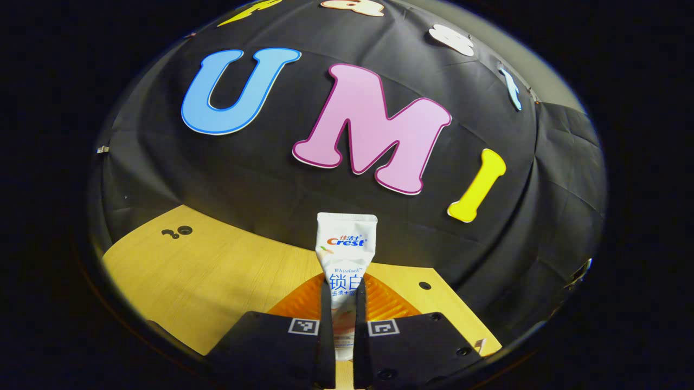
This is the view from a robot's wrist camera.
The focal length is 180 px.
> I'd like to know how much farther the point at (x=207, y=215) is than the point at (x=434, y=97) from where the camera is. Give it in inches.
4.4
> Estimate how far from the lens the point at (x=246, y=249) is. Give it in inches.
16.7
> Does the point at (x=255, y=258) lie beyond 6.5 inches of the camera? Reply YES or NO.
YES
> How far off is the point at (x=241, y=87) from whoever took this picture? Give it in inches.
11.0
> What's the distance to the point at (x=246, y=220) from the camera position? Give it in inches.
18.6
> Depth to the point at (x=486, y=143), please. Give it in inches.
15.8
> What's the distance between the point at (x=241, y=87) and the point at (x=246, y=249)? Give it in inches.
19.7
